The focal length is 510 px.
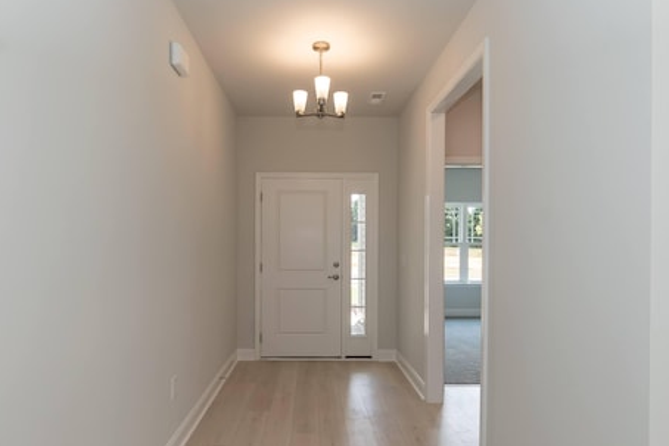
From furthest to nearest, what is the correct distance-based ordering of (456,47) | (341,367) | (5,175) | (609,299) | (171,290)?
(341,367) → (456,47) → (171,290) → (609,299) → (5,175)

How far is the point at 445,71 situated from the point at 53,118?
8.98 ft

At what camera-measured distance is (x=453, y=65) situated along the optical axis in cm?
346

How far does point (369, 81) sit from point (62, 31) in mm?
3057

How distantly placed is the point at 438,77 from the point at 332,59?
799mm

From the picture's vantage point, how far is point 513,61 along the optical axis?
2.43 m

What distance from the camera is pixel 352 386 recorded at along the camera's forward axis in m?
4.38

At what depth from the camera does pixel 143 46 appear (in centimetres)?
242

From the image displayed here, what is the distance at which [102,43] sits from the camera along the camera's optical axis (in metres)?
1.95

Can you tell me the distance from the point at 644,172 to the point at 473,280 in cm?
807

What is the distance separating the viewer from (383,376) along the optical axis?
4.79 metres

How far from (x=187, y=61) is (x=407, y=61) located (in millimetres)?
1667

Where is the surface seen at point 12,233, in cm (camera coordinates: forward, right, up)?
(133, -86, -3)

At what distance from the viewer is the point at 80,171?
1.75 metres

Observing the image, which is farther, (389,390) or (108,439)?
(389,390)

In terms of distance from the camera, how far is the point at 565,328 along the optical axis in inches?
72.3

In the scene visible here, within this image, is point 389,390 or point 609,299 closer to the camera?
point 609,299

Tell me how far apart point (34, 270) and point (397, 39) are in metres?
2.81

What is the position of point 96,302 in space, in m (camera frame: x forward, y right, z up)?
(1.85, -0.89, -0.30)

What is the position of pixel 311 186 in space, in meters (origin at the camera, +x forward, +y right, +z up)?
(5.52, -0.25, 0.39)

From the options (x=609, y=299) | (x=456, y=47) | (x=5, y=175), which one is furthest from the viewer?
(x=456, y=47)

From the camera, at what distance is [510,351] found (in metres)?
2.34

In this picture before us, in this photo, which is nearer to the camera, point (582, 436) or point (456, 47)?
point (582, 436)
